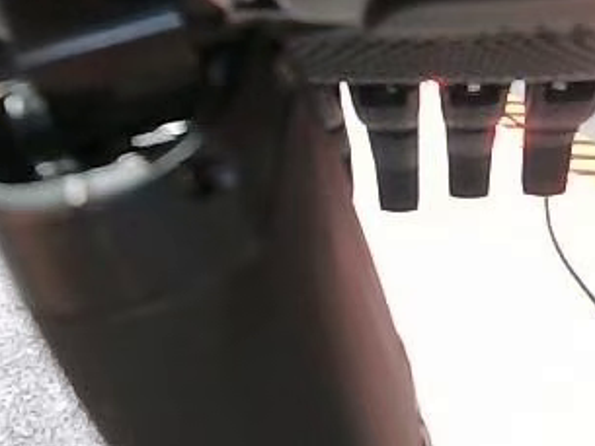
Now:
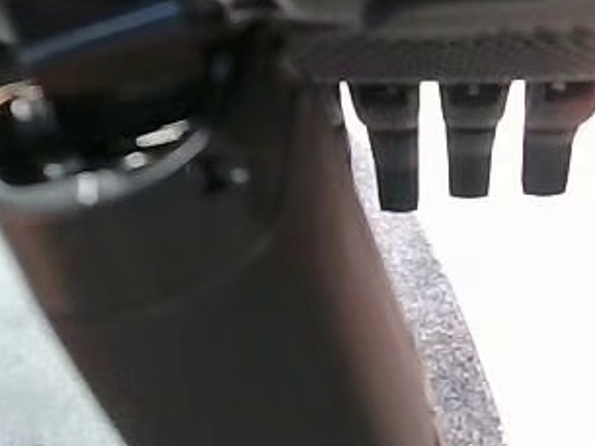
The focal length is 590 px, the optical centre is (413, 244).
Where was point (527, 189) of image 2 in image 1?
on the gripper
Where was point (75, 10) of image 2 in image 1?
on the gripper
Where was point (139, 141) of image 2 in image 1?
on the gripper
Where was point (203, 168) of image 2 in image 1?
on the gripper
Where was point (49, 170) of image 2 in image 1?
on the gripper
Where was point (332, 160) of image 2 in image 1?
on the gripper
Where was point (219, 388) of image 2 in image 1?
on the gripper
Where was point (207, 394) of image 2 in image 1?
on the gripper
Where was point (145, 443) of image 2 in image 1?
on the gripper
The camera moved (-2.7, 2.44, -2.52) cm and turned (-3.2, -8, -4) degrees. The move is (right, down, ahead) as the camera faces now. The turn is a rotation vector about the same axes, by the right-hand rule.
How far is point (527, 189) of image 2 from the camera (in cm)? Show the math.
Same point in image 1: it moves with the camera, so can't triangulate
Depth by eye ~ 14.5 cm
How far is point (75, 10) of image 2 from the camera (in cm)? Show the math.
Same point in image 1: it moves with the camera, so can't triangulate
Depth by eye ~ 5.2 cm
